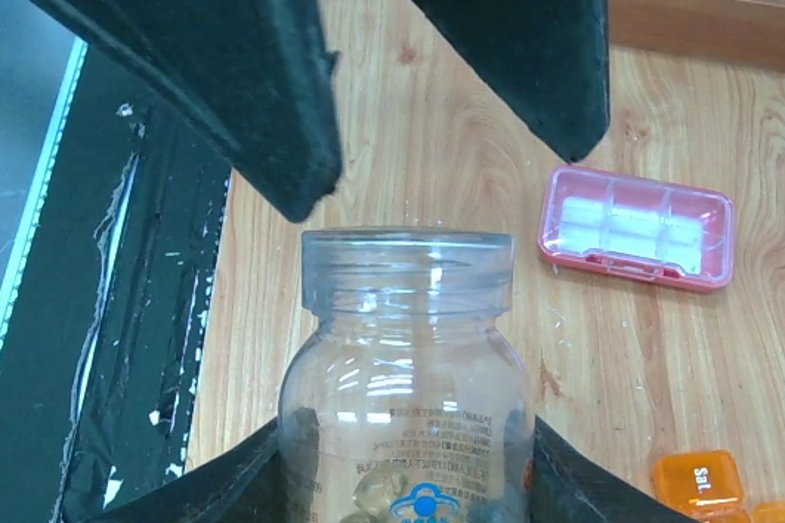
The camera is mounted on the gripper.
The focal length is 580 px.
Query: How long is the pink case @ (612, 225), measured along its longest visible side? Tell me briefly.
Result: Lengthwise, the pink case @ (612, 225) comes in at around 11.5 centimetres.
